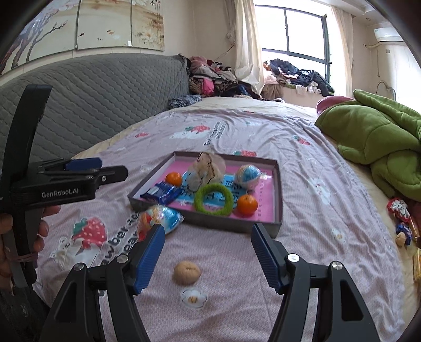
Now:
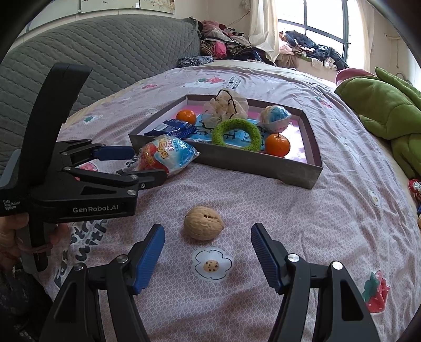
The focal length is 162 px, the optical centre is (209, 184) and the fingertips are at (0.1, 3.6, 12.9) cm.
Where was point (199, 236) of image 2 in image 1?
[183, 281]
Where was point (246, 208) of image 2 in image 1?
[218, 260]
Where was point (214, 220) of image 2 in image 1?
[193, 271]
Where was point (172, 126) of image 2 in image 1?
[162, 190]
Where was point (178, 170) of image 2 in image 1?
[168, 231]
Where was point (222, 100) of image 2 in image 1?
[203, 162]
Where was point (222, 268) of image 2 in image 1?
[200, 301]
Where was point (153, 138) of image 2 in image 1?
[147, 205]
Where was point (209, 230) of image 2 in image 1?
[190, 277]
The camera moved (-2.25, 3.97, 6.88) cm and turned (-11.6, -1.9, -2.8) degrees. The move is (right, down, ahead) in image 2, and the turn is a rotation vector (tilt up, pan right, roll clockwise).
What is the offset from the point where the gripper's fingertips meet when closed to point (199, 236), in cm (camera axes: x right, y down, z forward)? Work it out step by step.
Match in image 1: (183, 281)
Lens distortion: too large to triangulate
Estimated depth ≈ 13.2 cm
Right of the camera ≈ -0.8 cm
Down from the camera ≈ 4.4 cm
Offset = (right, down, depth) - fingertips = (-0.8, 4.4, 13.2) - (0.1, 3.6, 12.9) = (-0.9, 0.8, 0.3) cm
Would closing now pinch that exact spot? yes
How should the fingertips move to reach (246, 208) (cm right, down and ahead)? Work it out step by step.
Match in image 1: (218, 260)
Lens distortion: small
With the camera's turn undone = (218, 260) rotated by (11.6, 1.9, 2.8) degrees = (220, 224)
Disparity in x = 220 - 246 = -26 px
Pixels from centre = 220 - 209 = 11 px
Depth = (focal length * move right - pixels from centre * move ahead) / disparity = (162 * (-2.25) - 11 * 6.88) / (-26) = (-364.5 - 75.68) / (-26) = -440.18 / (-26) = 16.9 cm
Right of the camera ≈ 4.1 cm
Down from the camera ≈ 2.6 cm
Offset = (right, down, depth) - fingertips = (4.1, 2.6, 16.9) - (0.1, 3.6, 12.9) = (4.0, -1.0, 4.0) cm
Would closing now pinch that exact spot? no
